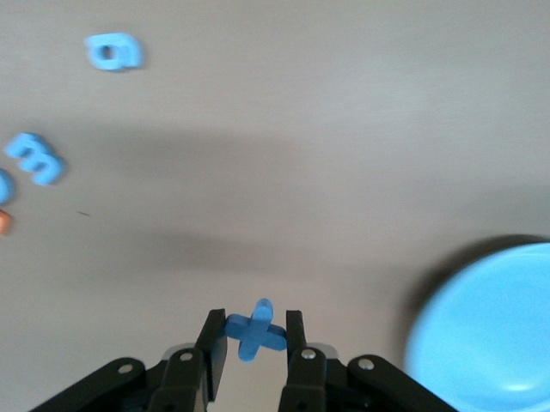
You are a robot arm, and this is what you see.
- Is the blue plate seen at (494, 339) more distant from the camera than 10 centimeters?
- yes
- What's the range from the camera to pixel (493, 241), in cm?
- roughly 26.7 centimeters
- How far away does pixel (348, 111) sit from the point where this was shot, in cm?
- roughly 24.4 centimeters
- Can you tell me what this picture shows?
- A black robotic gripper holds a blue plus-shaped piece above a grey surface, with blue letter- or number-like pieces at the left and a round blue dish at the right.
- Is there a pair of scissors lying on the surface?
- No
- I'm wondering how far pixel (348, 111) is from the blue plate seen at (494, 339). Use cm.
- roughly 23.1 centimeters
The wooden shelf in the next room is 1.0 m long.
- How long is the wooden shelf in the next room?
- 1.0 m
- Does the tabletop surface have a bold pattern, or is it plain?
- Plain, with soft shadows
